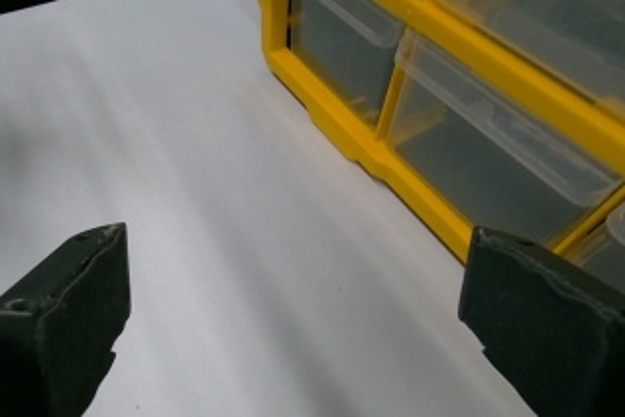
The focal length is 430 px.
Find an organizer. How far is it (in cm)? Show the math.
Pixel: (523, 183)
Edges: (399, 94), (576, 221)
Span in the image = √((576 - 399)² + (221 - 94)²) = 218 px
Actual span ≈ 11.1 cm
Distance = focal length × actual span / span in the image = 430 × 11.1 / 218 = 21.9 cm
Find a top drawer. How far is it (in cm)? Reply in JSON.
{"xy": [588, 24], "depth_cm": 15.2}
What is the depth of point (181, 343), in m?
0.23
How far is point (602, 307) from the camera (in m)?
0.06
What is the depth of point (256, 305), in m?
0.25
